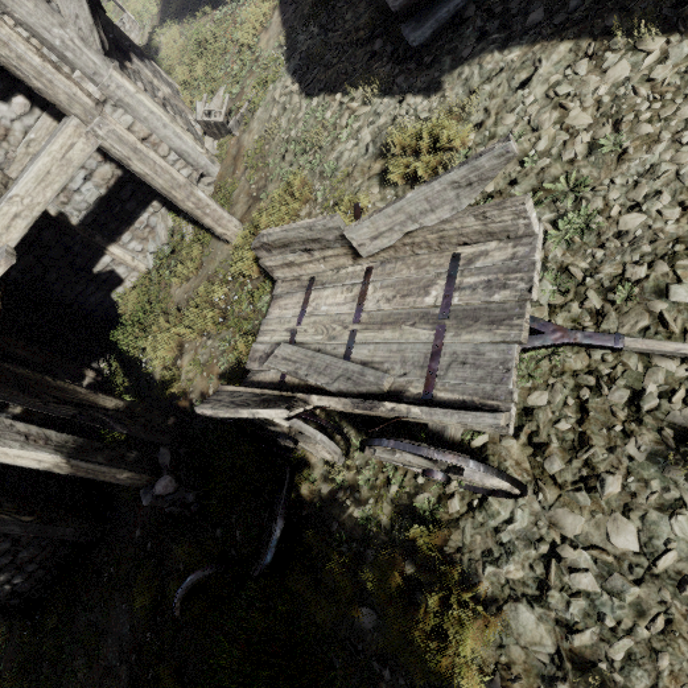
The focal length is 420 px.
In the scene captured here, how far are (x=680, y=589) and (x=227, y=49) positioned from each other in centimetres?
1250

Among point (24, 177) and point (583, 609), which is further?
point (24, 177)

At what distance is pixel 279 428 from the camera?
4301mm

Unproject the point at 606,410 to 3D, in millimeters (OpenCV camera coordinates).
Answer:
(1984, 503, 3237)

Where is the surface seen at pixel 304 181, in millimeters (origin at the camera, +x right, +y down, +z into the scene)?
(-607, -2456, 6431)

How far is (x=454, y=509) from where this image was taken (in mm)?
3628

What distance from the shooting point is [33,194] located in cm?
574

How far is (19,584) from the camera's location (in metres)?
6.91

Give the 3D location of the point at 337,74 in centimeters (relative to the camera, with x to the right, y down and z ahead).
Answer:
(-12, -438, 695)

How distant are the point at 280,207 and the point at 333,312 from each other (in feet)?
9.38

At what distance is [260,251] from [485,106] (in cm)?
303

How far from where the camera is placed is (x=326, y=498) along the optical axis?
175 inches

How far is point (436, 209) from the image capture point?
10.7 ft

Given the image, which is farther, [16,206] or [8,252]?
[16,206]

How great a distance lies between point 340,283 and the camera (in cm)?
433

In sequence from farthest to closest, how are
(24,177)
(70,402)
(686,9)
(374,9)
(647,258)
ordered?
(374,9), (24,177), (70,402), (686,9), (647,258)

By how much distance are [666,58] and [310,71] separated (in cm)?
551

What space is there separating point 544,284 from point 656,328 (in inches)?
34.9

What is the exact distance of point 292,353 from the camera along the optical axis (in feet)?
13.9

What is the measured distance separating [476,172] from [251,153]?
19.6 ft

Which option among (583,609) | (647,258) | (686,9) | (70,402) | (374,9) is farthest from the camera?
(374,9)

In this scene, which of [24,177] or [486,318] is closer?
[486,318]

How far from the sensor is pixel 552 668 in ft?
9.57
